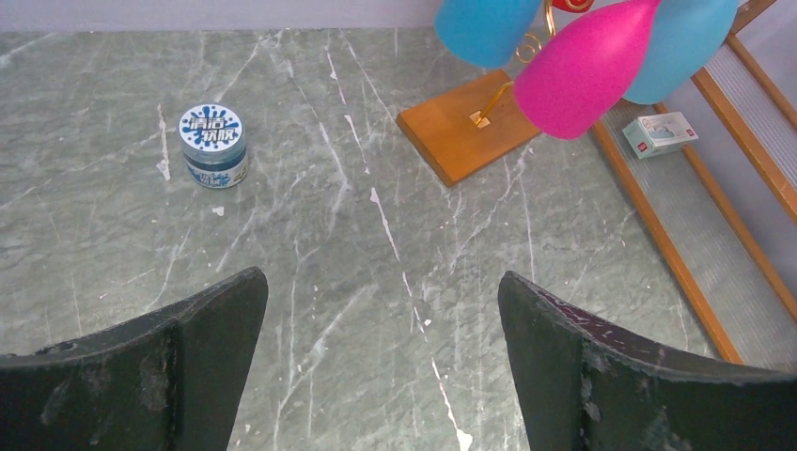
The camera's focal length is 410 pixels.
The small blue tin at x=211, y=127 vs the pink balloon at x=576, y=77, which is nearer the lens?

the pink balloon

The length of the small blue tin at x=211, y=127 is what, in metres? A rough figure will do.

0.09 m

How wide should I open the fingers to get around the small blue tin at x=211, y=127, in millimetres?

59 mm

